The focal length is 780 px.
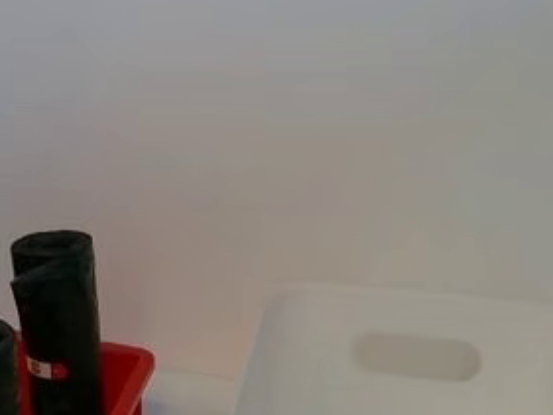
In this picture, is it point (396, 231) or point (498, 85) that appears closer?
point (498, 85)

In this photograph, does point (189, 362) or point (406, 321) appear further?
point (189, 362)

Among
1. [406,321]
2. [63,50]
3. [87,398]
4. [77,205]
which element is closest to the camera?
[87,398]

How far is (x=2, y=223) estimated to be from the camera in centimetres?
59.6

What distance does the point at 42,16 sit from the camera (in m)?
0.54

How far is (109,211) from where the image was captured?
1.908 ft

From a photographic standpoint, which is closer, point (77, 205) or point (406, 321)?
point (406, 321)

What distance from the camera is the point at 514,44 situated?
510mm

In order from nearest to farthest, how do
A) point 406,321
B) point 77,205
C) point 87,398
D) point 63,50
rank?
point 87,398, point 406,321, point 63,50, point 77,205

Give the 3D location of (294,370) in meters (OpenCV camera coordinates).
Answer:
(0.011, 0.107, 0.514)

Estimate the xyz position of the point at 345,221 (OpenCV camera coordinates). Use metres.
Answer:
(0.046, 0.010, 0.560)

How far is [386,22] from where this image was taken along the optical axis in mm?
515

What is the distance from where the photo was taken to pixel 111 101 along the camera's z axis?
553 millimetres

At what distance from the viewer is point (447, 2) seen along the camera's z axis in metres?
0.51

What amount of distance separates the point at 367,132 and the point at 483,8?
0.10m

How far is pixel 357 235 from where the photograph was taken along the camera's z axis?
0.56 m

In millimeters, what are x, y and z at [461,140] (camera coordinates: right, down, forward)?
(117, -43, 533)

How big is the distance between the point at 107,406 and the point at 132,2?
27.3 cm

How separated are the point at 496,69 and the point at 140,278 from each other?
289mm

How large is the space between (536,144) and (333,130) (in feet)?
0.41

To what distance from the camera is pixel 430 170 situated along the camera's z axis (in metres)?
0.54

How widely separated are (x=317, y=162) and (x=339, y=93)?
49mm

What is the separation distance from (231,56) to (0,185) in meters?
0.21
